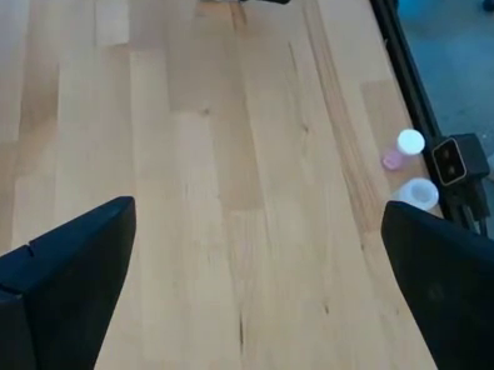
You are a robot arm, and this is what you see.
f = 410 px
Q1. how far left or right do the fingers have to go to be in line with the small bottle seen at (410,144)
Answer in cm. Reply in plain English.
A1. Estimate: 17.5 cm right.

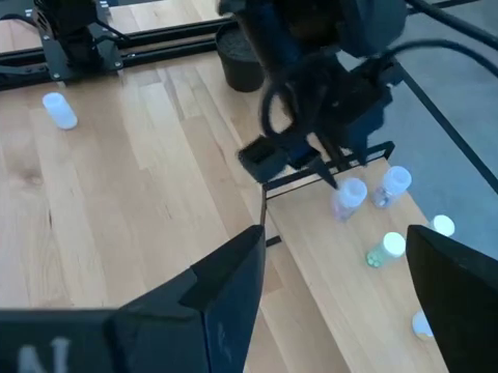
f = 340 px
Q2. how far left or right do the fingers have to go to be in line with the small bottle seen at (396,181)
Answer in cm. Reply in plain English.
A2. Estimate: 10.9 cm right.

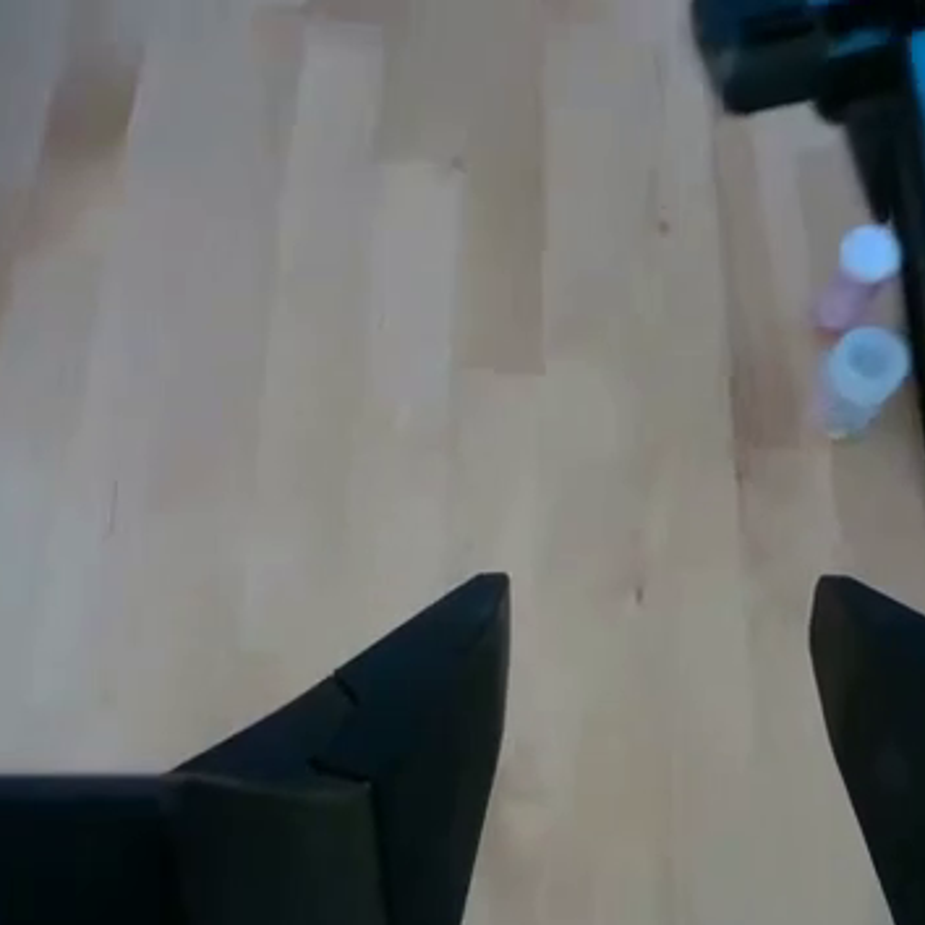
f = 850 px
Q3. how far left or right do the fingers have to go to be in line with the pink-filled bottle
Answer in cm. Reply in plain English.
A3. Estimate: 11.8 cm right.

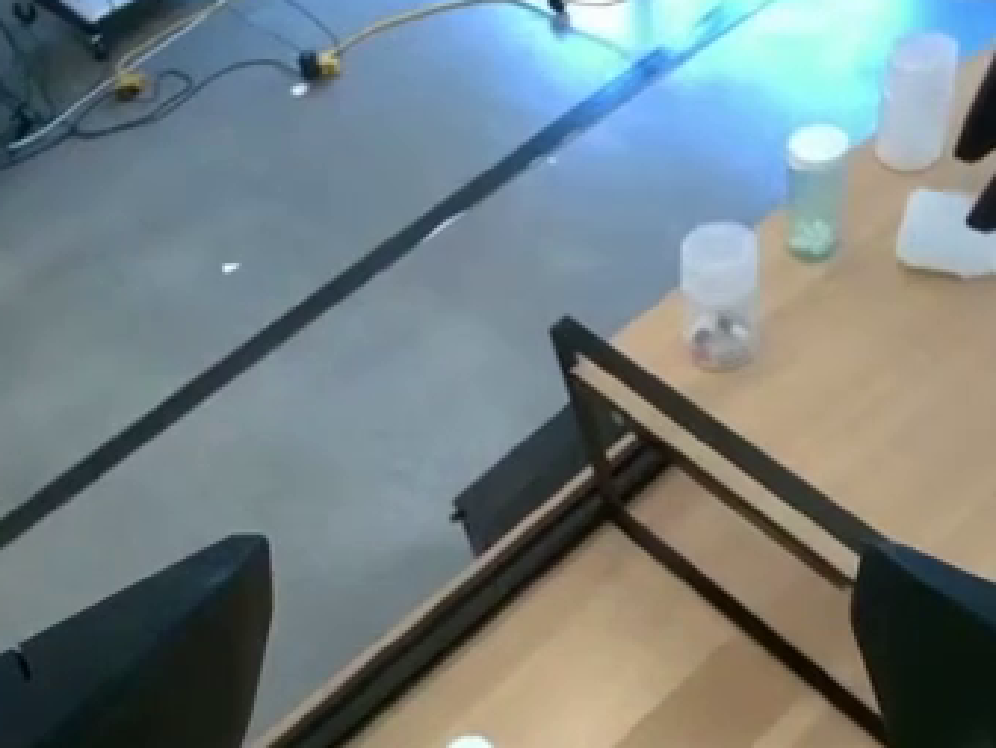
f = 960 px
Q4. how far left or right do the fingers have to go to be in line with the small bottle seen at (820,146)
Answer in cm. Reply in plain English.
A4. Estimate: 14.0 cm right.

